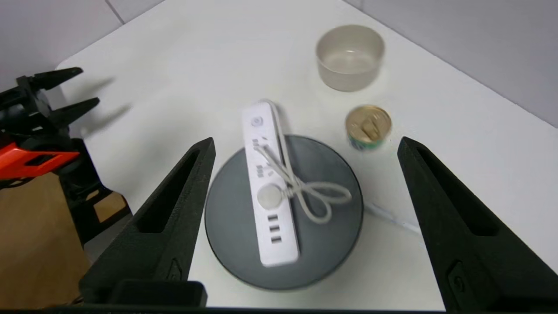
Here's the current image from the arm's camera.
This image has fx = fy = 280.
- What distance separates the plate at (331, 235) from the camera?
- 38 centimetres.
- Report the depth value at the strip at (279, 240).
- 37 centimetres.
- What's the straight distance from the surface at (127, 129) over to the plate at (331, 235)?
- 41 centimetres.
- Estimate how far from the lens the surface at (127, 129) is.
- 52 centimetres.
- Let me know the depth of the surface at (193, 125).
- 51 centimetres.
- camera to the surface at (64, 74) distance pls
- 49 centimetres.
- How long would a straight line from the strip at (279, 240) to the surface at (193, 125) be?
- 27 centimetres.
